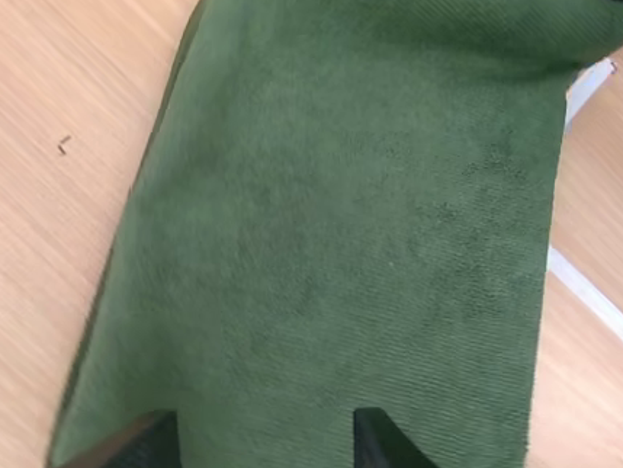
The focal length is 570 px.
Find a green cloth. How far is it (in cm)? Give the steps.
Location: (331, 244)
Opposite edges: (138, 174), (541, 290)
Apparent span = √((541 − 138)² + (290 − 174)²) = 419 px
Physical span ≈ 19.4 cm
Distance = focal length × physical span / apparent span = 570 × 19.4 / 419 = 26.4 cm
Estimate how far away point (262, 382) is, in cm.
23.0
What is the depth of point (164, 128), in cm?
24.0
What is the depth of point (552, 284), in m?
0.29
